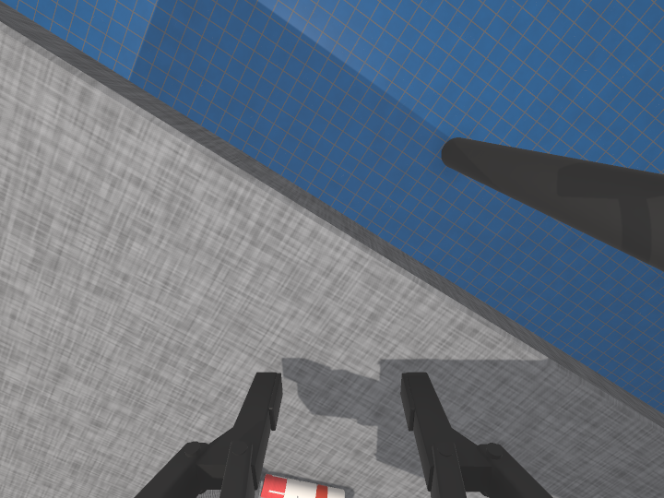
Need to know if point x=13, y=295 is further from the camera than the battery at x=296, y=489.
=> no
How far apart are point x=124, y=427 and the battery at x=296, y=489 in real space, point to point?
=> around 9.5 cm
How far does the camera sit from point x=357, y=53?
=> around 93.4 cm
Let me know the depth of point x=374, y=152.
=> around 102.6 cm
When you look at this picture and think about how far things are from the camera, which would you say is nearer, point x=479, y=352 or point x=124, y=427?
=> point x=479, y=352
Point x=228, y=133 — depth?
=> around 102.0 cm
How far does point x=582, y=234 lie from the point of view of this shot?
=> around 109.7 cm
